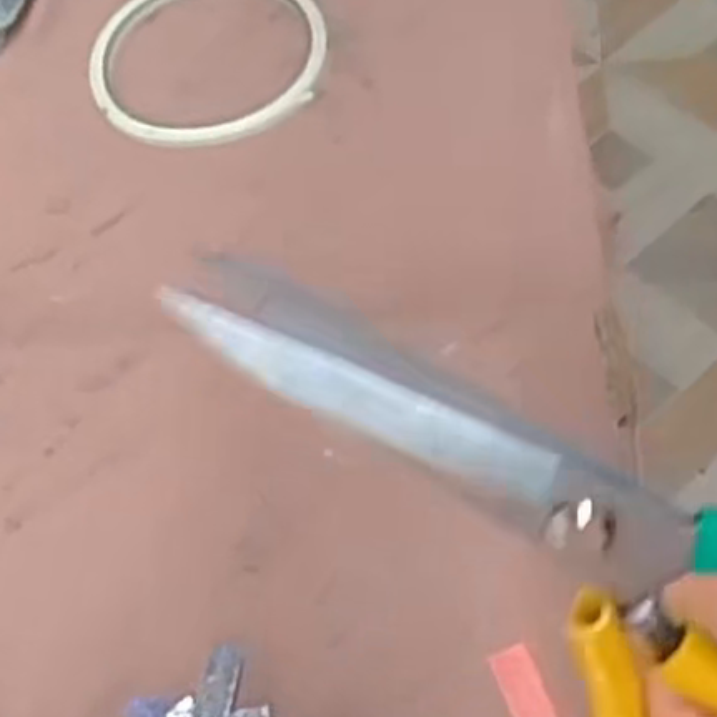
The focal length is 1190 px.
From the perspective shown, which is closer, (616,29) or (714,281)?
(714,281)

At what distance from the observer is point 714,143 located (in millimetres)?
1319

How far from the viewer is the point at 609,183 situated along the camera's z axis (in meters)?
1.33

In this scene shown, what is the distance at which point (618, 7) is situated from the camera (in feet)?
4.81

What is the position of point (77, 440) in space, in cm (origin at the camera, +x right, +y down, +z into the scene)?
(-8.0, 2.3, 34.2)

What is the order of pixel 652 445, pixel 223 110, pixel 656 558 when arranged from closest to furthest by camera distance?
pixel 656 558 < pixel 223 110 < pixel 652 445

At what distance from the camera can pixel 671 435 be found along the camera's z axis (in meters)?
1.14

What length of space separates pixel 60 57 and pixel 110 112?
0.148 feet

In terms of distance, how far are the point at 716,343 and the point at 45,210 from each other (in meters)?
0.89

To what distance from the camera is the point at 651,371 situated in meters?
1.16

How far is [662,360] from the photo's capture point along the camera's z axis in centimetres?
116.3

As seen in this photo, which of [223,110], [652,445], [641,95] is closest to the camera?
[223,110]

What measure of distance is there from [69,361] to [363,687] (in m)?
0.14

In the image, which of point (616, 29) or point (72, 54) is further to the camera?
point (616, 29)

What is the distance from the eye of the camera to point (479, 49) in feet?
1.49

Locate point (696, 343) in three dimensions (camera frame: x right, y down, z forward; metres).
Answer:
(0.338, -0.015, 1.178)

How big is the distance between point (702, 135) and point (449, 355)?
3.519 ft

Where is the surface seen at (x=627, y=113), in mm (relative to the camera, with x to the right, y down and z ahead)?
(309, -280, 1359)

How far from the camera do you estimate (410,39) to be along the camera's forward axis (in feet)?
1.52

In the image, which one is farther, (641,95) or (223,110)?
(641,95)

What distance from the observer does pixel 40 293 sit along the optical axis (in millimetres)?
409

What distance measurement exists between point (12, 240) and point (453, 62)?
6.84 inches

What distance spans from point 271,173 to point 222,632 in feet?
0.59
